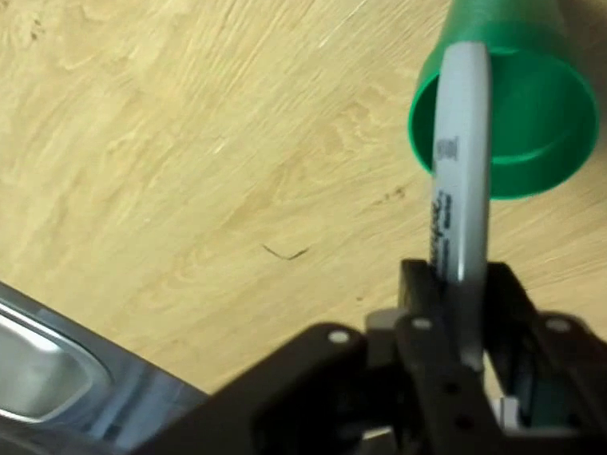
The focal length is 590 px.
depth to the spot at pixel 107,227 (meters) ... 0.52
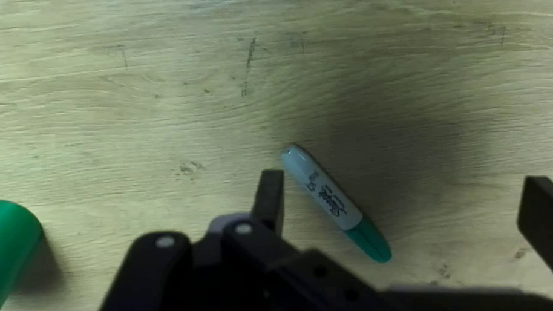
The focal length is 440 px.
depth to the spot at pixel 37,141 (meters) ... 0.34
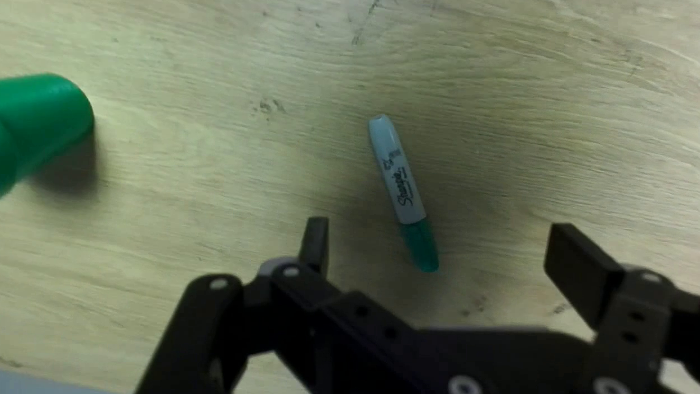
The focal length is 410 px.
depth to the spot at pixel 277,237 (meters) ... 0.34
